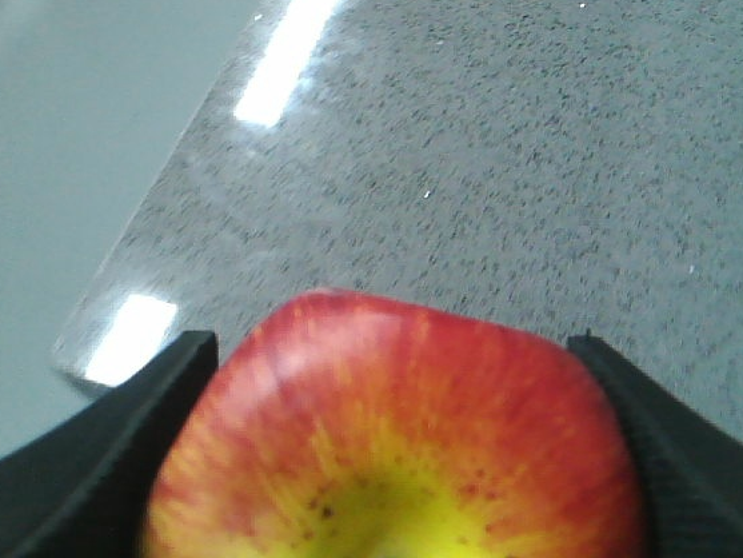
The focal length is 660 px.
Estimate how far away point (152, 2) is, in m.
1.751
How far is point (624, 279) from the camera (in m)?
0.343
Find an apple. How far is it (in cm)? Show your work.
Location: (371, 427)
Edge pixels: (186, 423), (616, 423)
Size in pixels = 616 − 186 = 430 px
Physical size ≈ 5.8 cm
Depth = focal length × physical size ÷ size in pixels = 660 × 5.8 ÷ 430 = 8.9 cm
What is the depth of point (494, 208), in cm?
36.5
